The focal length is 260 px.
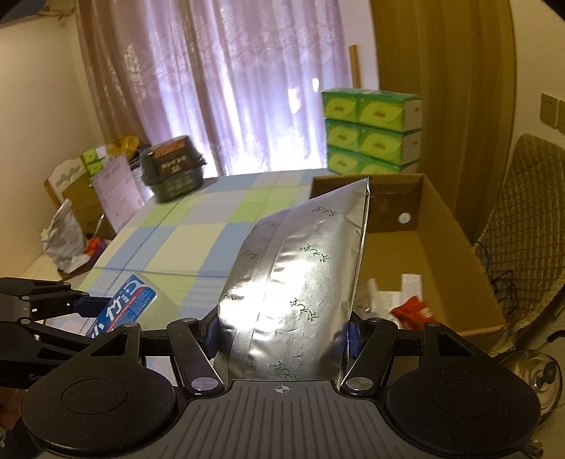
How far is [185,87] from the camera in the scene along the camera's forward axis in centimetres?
136.0

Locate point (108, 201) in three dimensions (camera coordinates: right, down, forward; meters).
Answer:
(-0.916, -0.226, 1.176)

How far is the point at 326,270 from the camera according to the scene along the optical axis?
4.60 inches

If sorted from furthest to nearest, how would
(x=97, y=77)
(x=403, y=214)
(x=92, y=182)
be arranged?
(x=97, y=77) → (x=92, y=182) → (x=403, y=214)

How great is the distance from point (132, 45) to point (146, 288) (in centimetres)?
190.8

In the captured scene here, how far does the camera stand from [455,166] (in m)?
0.717

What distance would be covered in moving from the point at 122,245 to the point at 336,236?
0.685m

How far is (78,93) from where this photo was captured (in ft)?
4.529

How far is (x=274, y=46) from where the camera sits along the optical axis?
3.992 feet

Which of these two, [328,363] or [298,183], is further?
[298,183]

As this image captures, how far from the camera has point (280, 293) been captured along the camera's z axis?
4.50 inches

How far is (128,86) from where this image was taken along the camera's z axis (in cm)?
138.6

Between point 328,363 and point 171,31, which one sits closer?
point 328,363

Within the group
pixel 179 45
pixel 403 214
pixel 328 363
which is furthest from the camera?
pixel 179 45

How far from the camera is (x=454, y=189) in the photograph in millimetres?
766

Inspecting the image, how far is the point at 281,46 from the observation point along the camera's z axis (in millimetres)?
1214

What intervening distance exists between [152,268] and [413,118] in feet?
2.232

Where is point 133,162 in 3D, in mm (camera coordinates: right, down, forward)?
(-939, -523, 1442)

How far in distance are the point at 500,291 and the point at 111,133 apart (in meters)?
2.469

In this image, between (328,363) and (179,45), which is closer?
(328,363)

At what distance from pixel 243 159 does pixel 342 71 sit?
86.4cm

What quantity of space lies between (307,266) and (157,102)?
1841mm

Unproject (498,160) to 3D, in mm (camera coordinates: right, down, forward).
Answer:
(759, -294, 657)
